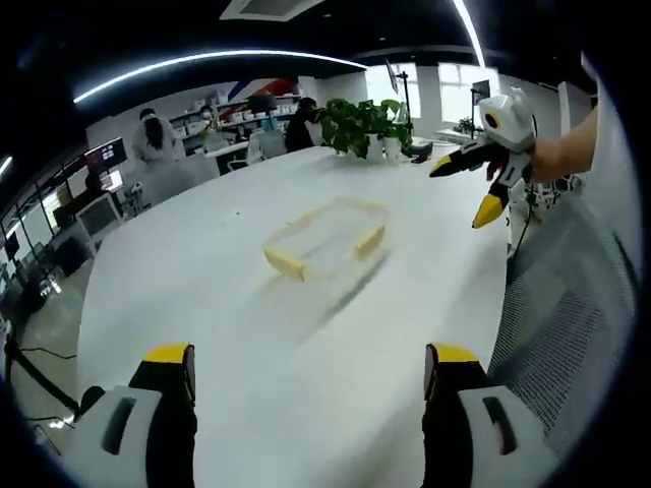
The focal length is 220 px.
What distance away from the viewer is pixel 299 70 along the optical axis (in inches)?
183.48

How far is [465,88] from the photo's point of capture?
3266mm

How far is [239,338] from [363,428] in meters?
0.171

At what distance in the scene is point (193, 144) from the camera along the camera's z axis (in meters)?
4.341

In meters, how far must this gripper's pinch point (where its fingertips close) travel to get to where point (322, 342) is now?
0.108

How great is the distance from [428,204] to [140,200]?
3.182 meters

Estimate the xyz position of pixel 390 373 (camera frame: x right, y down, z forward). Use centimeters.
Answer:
(6.8, 12.4, 17.6)

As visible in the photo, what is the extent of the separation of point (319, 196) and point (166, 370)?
1.737 ft

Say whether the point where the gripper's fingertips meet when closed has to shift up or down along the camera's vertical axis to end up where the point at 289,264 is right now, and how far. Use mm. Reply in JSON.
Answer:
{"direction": "up", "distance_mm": 31}

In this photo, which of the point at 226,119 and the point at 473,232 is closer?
the point at 473,232

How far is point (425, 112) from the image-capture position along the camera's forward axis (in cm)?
423.0

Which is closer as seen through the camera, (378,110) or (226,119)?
(378,110)

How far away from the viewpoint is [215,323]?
248mm

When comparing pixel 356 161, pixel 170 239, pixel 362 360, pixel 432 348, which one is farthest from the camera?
pixel 356 161

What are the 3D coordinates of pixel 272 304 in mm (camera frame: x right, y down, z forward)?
(-64, 76, 271)

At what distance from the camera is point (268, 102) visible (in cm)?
385.4

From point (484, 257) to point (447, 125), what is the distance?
5613 millimetres

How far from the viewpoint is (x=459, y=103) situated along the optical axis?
3565mm

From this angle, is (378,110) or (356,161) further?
(356,161)

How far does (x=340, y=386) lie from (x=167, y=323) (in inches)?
10.21

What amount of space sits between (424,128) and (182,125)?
616.4 centimetres

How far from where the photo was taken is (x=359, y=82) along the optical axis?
487.2 centimetres

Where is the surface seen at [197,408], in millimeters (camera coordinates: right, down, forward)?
(-128, 169, 149)

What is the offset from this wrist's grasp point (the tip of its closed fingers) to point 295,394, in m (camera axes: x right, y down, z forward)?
(-0.021, 0.091, 0.045)

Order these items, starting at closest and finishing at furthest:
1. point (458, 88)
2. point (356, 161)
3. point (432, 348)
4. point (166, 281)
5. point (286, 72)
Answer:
point (432, 348) < point (166, 281) < point (356, 161) < point (458, 88) < point (286, 72)

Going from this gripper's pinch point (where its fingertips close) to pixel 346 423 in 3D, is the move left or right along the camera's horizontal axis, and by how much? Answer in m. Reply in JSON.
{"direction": "right", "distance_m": 0.025}

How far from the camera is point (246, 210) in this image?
544mm
